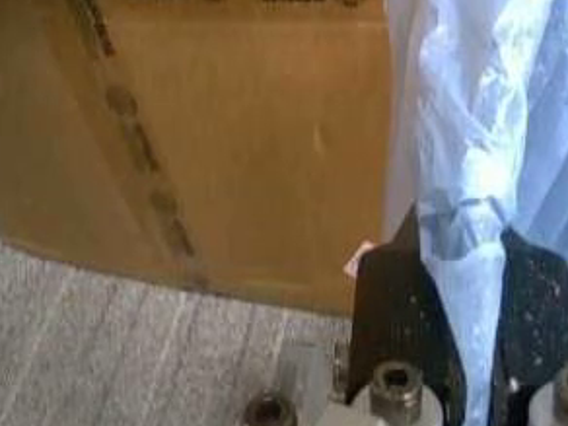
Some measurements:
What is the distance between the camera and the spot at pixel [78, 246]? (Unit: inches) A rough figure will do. 28 inches
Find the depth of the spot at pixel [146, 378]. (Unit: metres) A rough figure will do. 0.67 metres
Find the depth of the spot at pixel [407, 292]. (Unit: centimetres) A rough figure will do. 11 centimetres
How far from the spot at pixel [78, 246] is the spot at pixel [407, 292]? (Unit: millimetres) 659 millimetres
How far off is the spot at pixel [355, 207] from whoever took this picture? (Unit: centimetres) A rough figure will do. 55 centimetres
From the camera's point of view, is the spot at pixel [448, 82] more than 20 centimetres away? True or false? false
